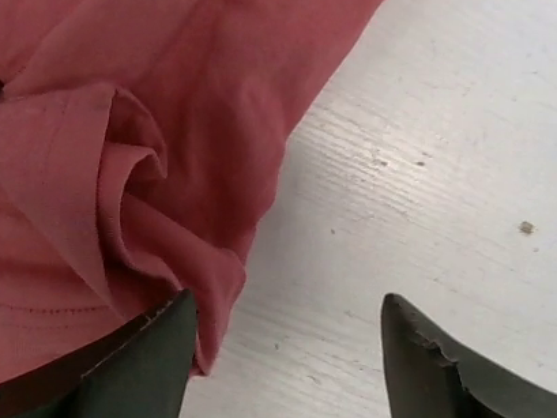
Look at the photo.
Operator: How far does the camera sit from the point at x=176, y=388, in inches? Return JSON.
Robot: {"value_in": 5.2}
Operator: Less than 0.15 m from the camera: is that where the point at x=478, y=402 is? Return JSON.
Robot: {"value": true}
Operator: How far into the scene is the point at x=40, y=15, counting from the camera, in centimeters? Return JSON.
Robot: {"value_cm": 19.1}
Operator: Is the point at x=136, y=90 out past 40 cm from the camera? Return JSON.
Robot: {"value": false}
